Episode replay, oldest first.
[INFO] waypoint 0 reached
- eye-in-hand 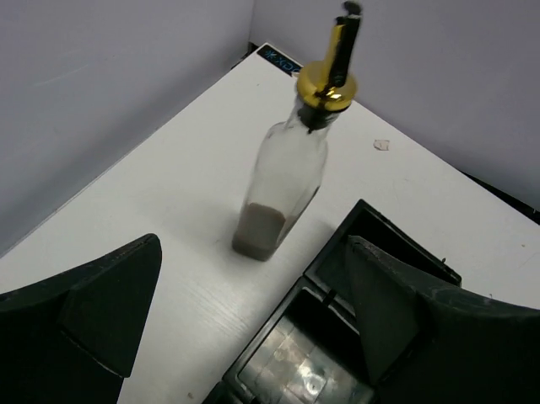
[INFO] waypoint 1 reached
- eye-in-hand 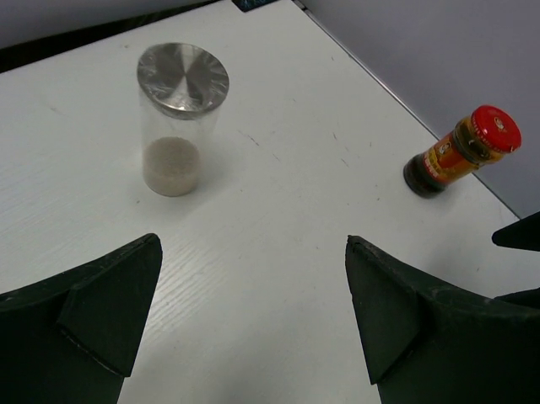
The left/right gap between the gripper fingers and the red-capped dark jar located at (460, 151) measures 25cm to the right.
